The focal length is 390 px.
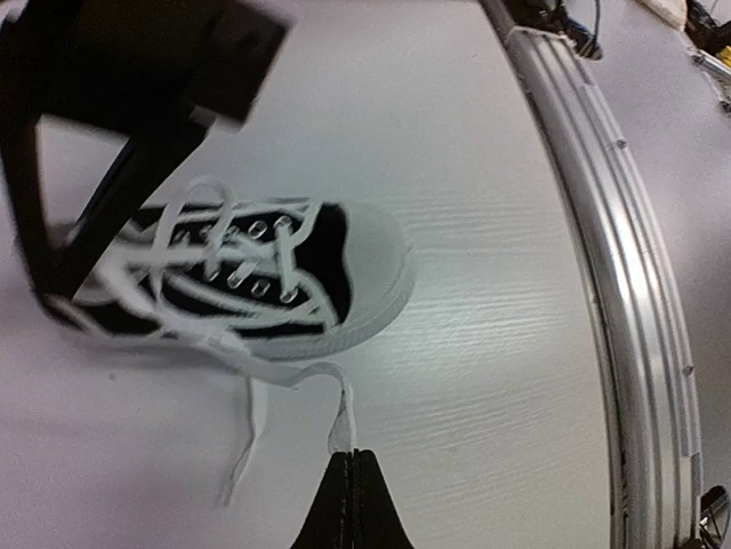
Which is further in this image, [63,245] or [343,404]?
[343,404]

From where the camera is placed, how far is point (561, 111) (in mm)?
340

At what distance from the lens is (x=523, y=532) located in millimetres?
224

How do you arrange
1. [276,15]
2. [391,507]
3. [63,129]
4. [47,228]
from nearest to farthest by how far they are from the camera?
1. [391,507]
2. [47,228]
3. [63,129]
4. [276,15]

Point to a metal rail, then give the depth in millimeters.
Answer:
(617, 287), 289 millimeters

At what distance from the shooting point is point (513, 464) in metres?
0.240

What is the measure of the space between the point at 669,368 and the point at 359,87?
385mm

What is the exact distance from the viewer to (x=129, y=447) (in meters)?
0.208

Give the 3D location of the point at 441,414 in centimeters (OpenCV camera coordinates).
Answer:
(5.8, 9.8, 24.5)

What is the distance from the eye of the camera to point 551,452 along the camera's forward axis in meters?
0.246

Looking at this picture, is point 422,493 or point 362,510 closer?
point 362,510

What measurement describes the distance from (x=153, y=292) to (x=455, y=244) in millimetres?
209

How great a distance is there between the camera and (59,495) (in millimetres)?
186

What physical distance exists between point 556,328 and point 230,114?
0.931 feet

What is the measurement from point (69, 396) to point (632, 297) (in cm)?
45.7

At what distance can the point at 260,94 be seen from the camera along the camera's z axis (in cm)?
30.6

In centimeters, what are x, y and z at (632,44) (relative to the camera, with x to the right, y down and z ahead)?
(44.5, -35.9, 44.2)

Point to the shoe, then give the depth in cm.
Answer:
(275, 276), 21.1 cm

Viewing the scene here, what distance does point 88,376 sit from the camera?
0.217 metres
